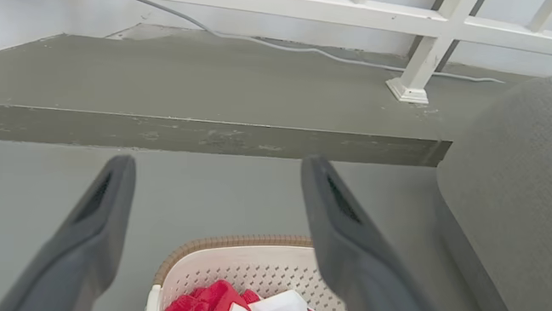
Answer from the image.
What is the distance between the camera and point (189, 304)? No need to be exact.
0.47 metres
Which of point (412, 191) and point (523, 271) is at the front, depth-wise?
point (523, 271)
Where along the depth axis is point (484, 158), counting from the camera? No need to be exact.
0.63 metres
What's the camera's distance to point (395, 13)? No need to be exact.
0.81 metres
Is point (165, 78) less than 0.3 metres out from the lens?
no
